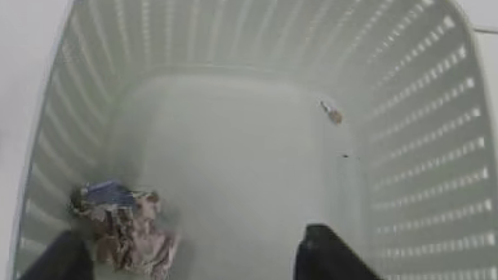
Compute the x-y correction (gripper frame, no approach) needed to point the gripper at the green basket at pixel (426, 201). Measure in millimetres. right: 96 millimetres, down: 65 millimetres
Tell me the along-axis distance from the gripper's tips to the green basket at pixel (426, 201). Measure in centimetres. 11.5 centimetres
